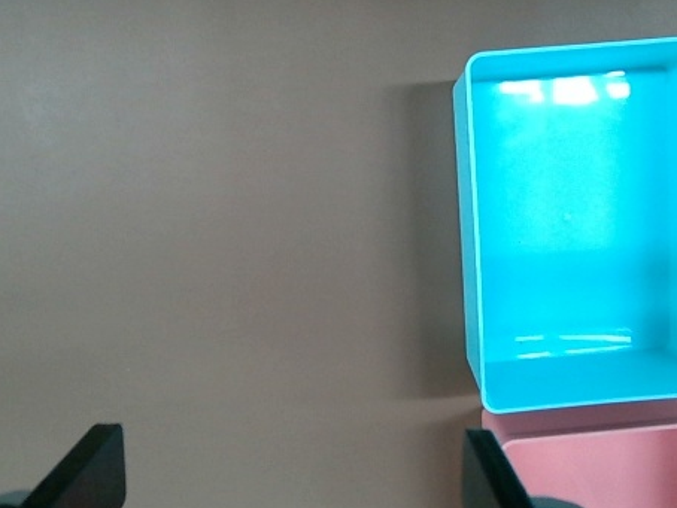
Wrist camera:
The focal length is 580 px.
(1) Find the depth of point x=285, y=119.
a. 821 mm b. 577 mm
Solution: b
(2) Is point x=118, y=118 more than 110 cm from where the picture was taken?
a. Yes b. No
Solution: b
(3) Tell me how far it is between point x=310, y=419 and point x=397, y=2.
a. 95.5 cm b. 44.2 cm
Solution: b
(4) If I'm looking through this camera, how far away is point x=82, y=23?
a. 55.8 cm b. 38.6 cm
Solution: a
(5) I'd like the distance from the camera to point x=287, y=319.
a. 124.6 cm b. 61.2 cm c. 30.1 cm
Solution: b
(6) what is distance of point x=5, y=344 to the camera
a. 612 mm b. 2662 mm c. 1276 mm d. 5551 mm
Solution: a
